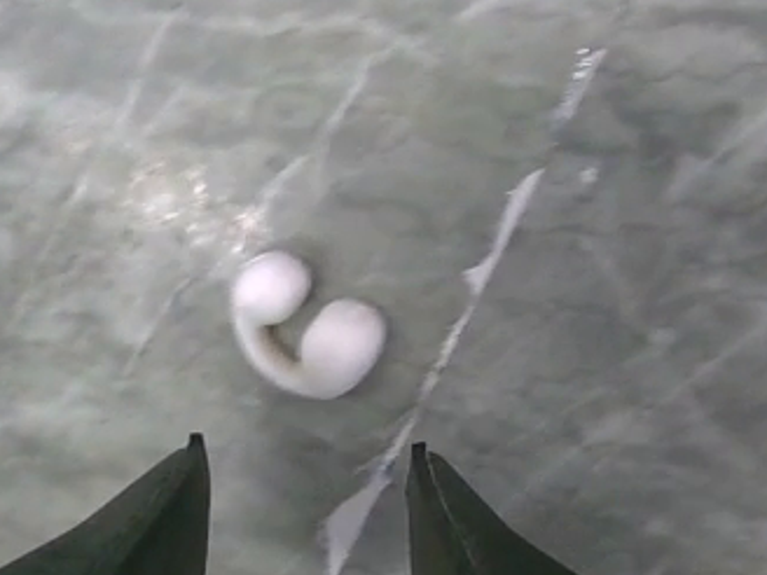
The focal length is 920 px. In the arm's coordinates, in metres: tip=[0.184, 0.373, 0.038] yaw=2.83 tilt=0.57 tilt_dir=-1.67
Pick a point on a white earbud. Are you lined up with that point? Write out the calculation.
White earbud: pixel (344, 337)
Where the gripper would land: (327, 415)
Gap right in the picture ~ 0.003 m
Gap up in the picture ~ 0.016 m
Picture right, in the arm's axes = (cos(yaw), sin(yaw)) = (cos(2.83), sin(2.83)) = (-0.952, 0.307)
Picture up, in the arm's axes = (-sin(yaw), cos(yaw)) = (-0.307, -0.952)
Move = gap right * picture right + gap up * picture up = 0.003 * (-0.952, 0.307) + 0.016 * (-0.307, -0.952) = (-0.008, -0.014) m
Target = tip + move = (0.184, 0.373) + (-0.008, -0.014) = (0.176, 0.359) m
Length of the move = sqrt((-0.008)**2 + (-0.014)**2) = 0.016 m
Lined up (within 0.02 m)? 0.016 < 0.02, so yes
